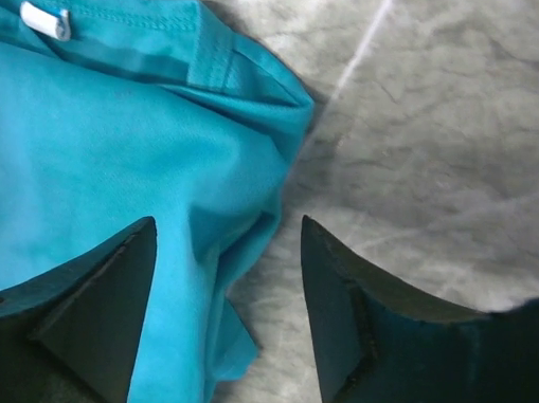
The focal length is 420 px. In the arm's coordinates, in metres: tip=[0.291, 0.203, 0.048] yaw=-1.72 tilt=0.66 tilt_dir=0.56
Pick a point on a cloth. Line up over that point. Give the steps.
Cloth: at (46, 142)
Where the gripper would land: (241, 215)
Error right in the image ~ -0.092 m
Error up in the image ~ 0.018 m
Image right, in the arm's axes = (cos(yaw), sin(yaw)) = (cos(-1.72), sin(-1.72)) = (-0.149, -0.989)
Image up, in the arm's axes = (-sin(yaw), cos(yaw)) = (0.989, -0.149)
Move = error right * image right + error up * image up = -0.092 * (-0.149, -0.989) + 0.018 * (0.989, -0.149) = (0.032, 0.088) m
Target = tip + move = (0.291, 0.203) + (0.032, 0.088) = (0.323, 0.291) m
Distance to move = sqrt(0.032**2 + 0.088**2) = 0.094 m
Lined up before the move (within 0.02 m)? 0.094 >= 0.02, so no
